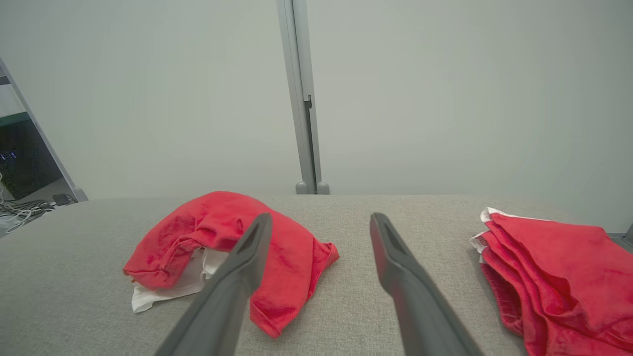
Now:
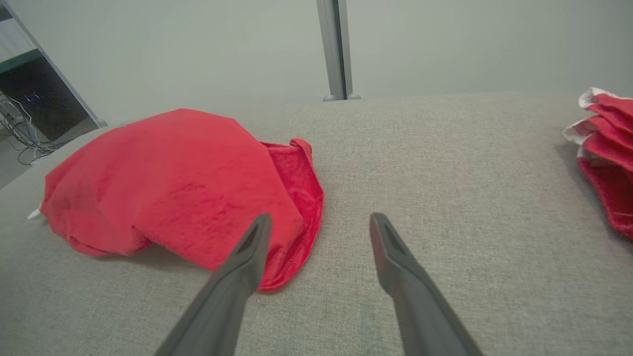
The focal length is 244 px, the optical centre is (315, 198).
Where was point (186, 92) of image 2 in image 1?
[169, 170]
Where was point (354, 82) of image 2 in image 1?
[322, 171]
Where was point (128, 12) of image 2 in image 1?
[127, 102]
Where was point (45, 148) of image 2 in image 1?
[7, 206]
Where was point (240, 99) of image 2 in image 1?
[220, 179]
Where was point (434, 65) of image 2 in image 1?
[387, 163]
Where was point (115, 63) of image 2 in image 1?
[105, 140]
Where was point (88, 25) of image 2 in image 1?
[86, 107]
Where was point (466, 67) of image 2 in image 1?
[413, 166]
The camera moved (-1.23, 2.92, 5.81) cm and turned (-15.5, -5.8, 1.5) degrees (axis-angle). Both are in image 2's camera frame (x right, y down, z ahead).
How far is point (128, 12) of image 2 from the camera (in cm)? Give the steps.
Same point in image 1: (127, 102)
Lens distortion: too large to triangulate
Depth ≈ 65.0 cm
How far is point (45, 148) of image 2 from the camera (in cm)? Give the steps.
Same point in image 1: (7, 206)
Lens distortion: too large to triangulate
Depth ≈ 151.9 cm
